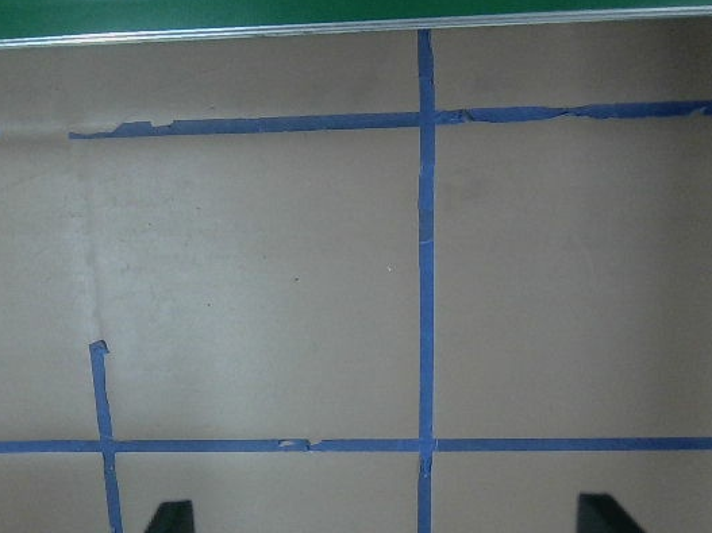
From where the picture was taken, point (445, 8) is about 35 cm away.
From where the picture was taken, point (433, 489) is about 47 cm away.
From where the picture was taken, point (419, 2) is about 35 cm away.
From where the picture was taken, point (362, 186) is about 44 cm away.
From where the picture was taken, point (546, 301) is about 45 cm away.
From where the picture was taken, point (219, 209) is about 44 cm away.
